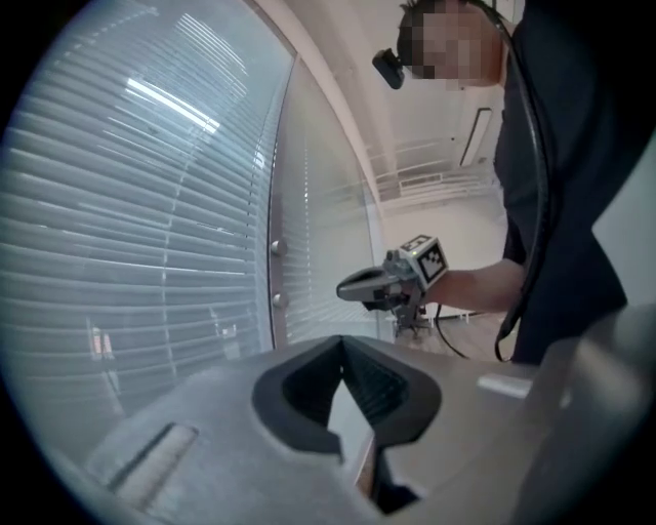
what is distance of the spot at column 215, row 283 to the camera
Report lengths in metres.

0.195

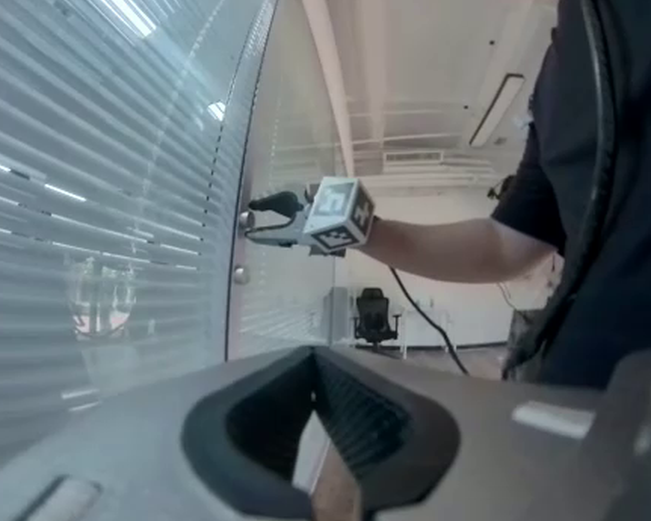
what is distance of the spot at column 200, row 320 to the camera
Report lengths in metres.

0.303

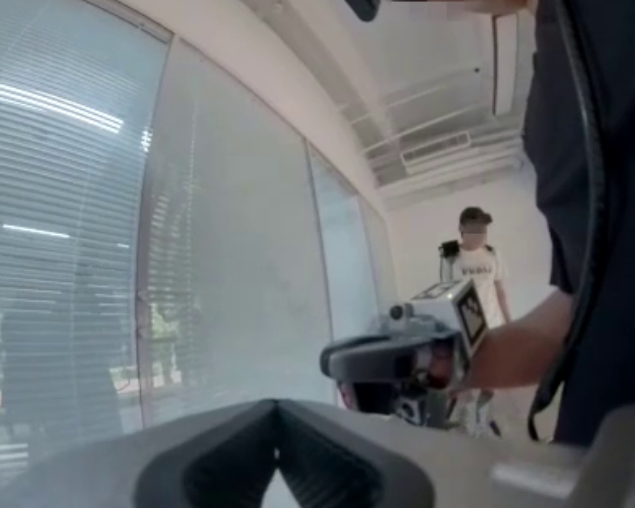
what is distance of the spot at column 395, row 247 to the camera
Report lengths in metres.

3.476

